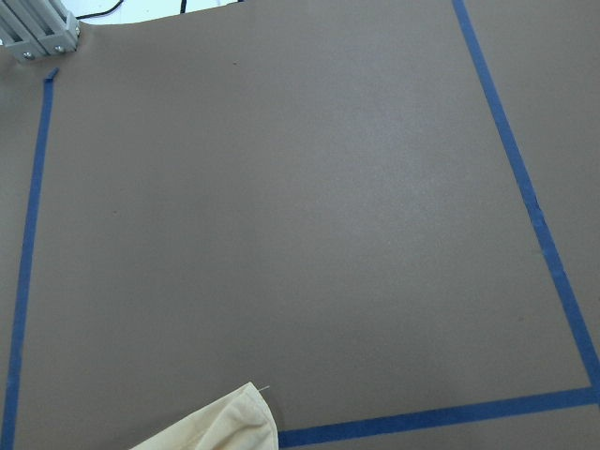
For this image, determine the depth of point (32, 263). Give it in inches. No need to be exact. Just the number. 14
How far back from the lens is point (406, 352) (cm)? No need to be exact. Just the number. 29
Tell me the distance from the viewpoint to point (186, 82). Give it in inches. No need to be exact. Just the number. 16
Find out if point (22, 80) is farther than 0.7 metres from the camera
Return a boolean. false
